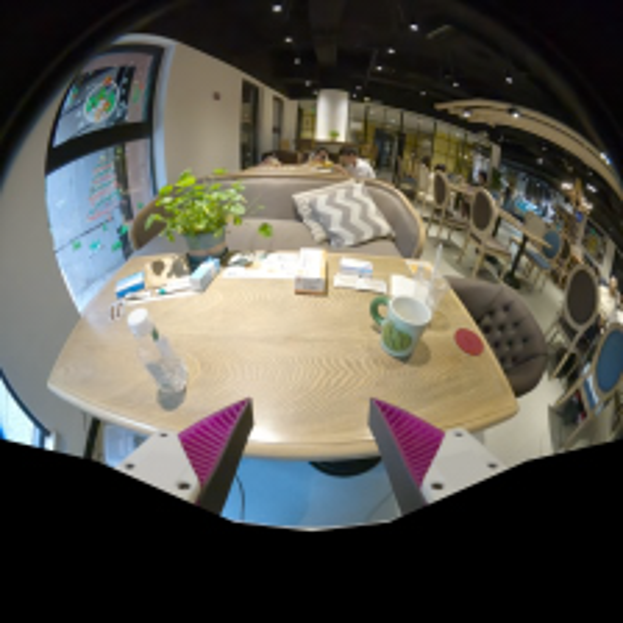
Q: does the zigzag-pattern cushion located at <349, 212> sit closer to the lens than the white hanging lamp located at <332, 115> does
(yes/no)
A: Yes.
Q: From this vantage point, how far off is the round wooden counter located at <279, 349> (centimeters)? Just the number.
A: 46.8
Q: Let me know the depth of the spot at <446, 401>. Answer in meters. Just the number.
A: 0.382
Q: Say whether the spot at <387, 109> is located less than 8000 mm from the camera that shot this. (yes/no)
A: Yes.
